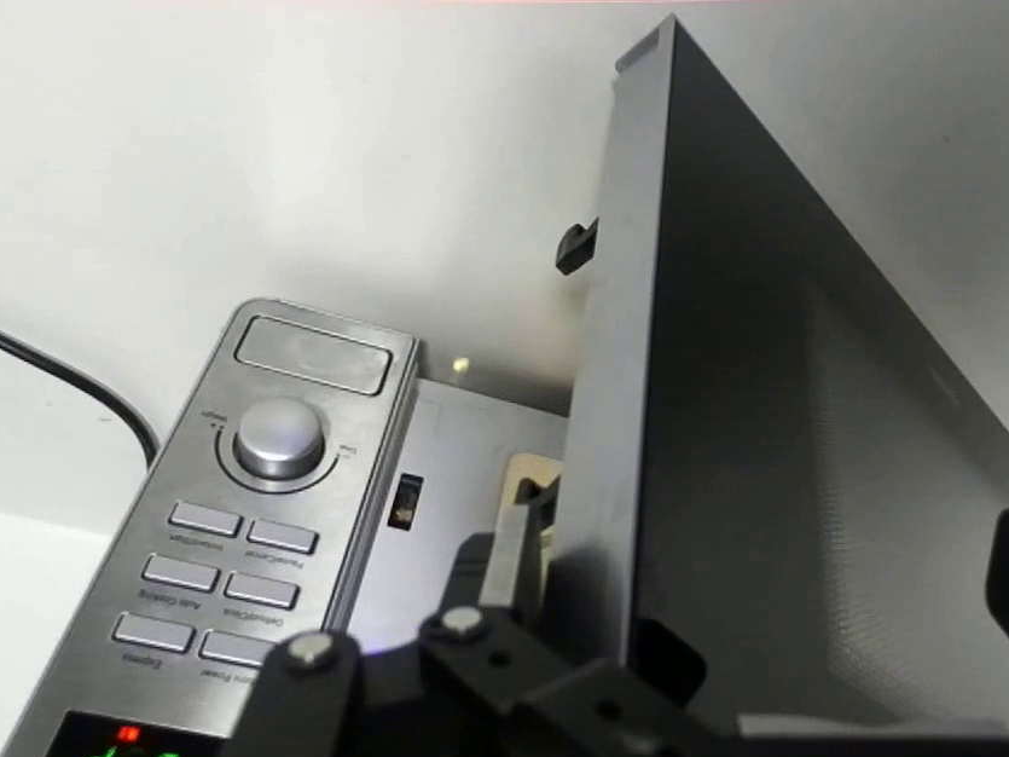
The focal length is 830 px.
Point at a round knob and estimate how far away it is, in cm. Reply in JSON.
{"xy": [278, 443], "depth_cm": 31.4}
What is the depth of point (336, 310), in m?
0.388
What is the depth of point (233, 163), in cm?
32.8
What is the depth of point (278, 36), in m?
0.284
